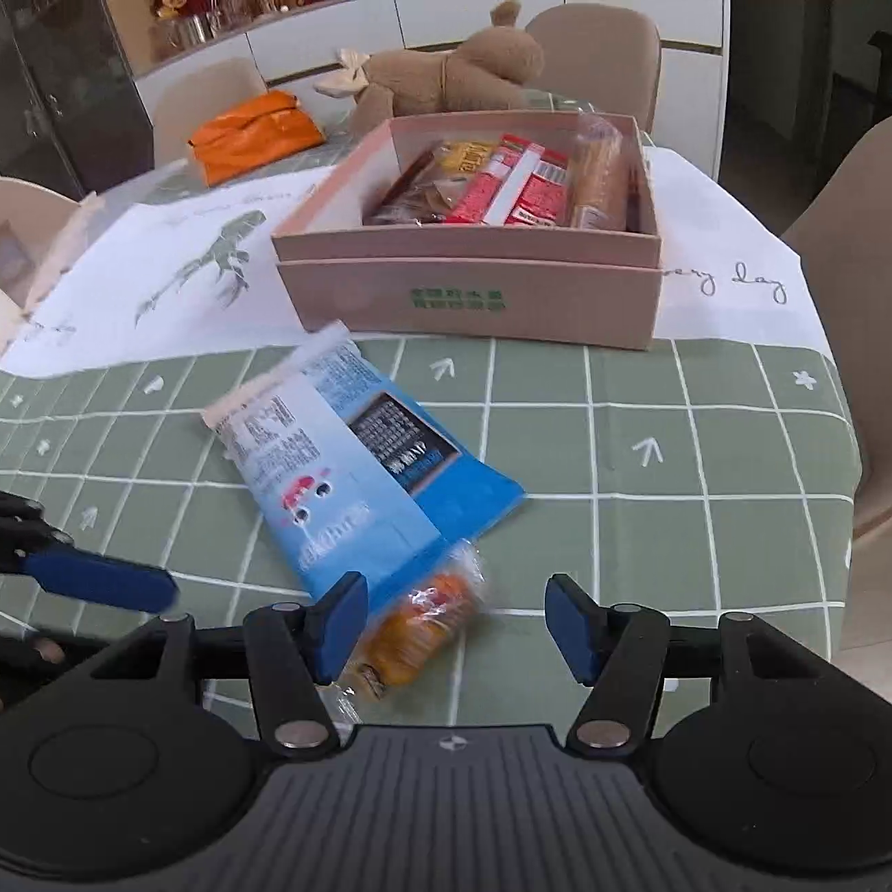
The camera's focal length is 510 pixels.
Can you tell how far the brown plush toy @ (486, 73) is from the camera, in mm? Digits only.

430

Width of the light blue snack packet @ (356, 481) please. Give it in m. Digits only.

0.084

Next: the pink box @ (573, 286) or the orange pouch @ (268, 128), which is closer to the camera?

pink box

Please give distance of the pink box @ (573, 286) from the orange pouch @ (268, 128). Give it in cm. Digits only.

49.0

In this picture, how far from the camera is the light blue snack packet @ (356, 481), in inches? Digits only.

8.1

